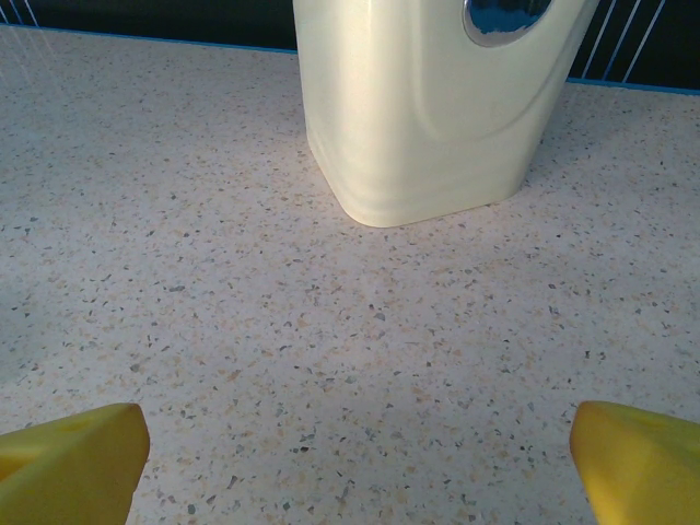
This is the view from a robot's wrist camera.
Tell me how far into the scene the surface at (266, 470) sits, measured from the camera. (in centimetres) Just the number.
15.7
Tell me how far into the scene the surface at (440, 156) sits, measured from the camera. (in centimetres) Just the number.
21.4
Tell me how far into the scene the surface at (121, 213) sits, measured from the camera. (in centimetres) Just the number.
24.9
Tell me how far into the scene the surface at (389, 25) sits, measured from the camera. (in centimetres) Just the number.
16.2
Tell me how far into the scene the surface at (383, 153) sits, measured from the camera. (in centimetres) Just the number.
20.6
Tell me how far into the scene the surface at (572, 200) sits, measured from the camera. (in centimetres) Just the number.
26.4
